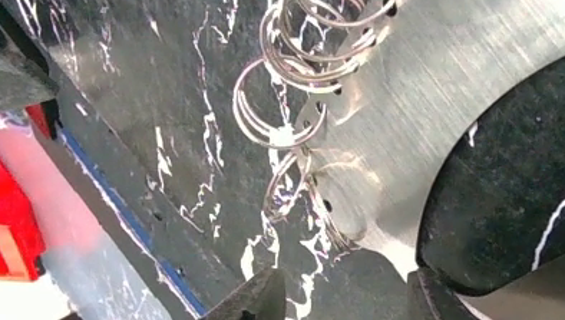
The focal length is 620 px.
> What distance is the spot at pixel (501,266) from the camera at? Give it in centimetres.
Roughly 13.2 cm.
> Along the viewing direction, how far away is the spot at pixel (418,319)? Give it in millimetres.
That's 121 mm.
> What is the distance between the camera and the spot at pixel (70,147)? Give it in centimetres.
Around 41.8 cm.
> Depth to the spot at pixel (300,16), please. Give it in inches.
The camera is 6.2 in from the spot at pixel (300,16).
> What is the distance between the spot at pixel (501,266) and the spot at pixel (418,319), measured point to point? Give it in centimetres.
roughly 2.5 cm
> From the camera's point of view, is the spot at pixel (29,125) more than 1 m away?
no
